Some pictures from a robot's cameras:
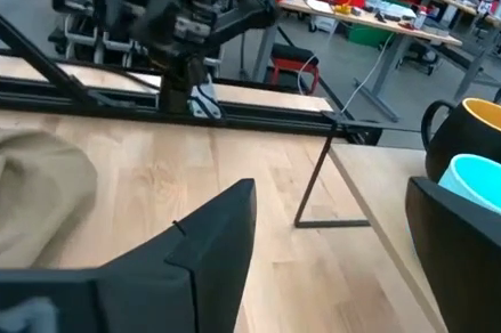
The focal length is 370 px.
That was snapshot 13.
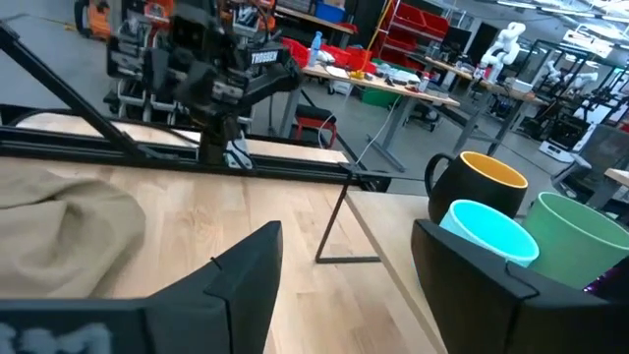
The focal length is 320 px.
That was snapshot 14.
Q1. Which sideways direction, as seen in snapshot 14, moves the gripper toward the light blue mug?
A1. right

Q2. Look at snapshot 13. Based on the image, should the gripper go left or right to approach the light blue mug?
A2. right

